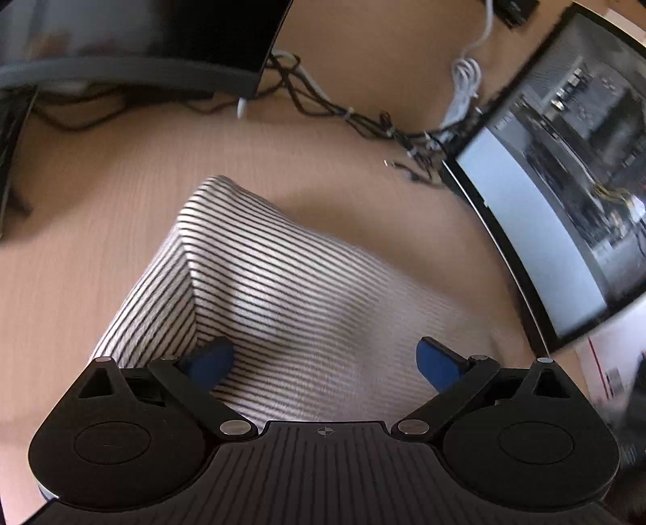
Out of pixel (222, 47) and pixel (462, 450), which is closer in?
Pixel (462, 450).
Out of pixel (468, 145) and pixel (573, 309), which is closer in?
Pixel (573, 309).
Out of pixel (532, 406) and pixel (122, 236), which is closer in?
Pixel (532, 406).
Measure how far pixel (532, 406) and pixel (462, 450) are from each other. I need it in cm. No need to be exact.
3 cm.
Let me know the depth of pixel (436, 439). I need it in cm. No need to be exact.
6 cm.
